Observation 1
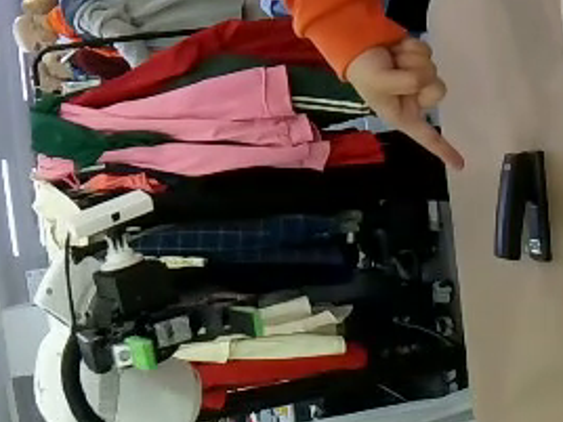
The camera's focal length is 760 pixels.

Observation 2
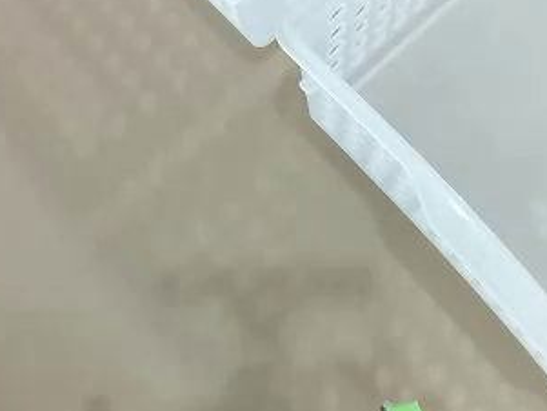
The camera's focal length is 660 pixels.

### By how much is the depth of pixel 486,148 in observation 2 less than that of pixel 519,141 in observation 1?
54 centimetres

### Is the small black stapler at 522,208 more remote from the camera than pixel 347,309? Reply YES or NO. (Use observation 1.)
NO

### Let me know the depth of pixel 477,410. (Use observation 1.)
99 centimetres

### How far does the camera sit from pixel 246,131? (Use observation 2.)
26 centimetres

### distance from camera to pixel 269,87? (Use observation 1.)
184 centimetres

